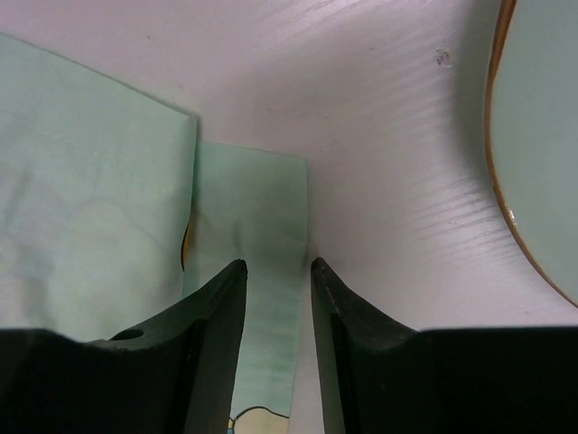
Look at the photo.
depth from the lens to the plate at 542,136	113 millimetres
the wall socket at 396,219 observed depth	no wall socket in this image
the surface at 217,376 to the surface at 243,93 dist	90 millimetres
